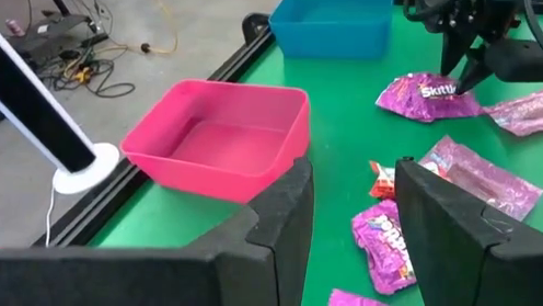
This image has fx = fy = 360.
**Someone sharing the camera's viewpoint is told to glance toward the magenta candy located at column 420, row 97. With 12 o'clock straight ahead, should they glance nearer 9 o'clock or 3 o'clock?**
3 o'clock.

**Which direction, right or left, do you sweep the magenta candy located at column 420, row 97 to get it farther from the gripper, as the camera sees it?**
Right.

